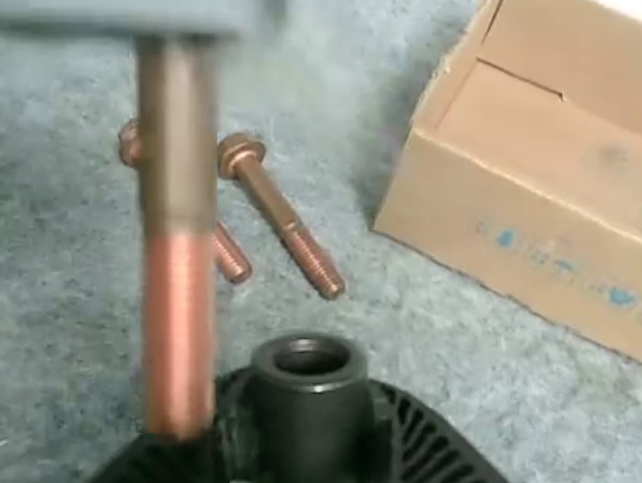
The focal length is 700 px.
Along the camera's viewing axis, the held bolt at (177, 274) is 91 mm out.
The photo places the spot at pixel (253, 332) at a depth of 232 mm.
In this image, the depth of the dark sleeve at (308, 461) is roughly 112 mm.
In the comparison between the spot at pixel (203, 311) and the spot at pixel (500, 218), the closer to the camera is the spot at pixel (203, 311).
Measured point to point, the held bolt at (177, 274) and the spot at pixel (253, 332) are 144 mm apart.
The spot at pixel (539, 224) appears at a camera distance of 237 mm.
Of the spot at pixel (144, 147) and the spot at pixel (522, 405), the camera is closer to the spot at pixel (144, 147).
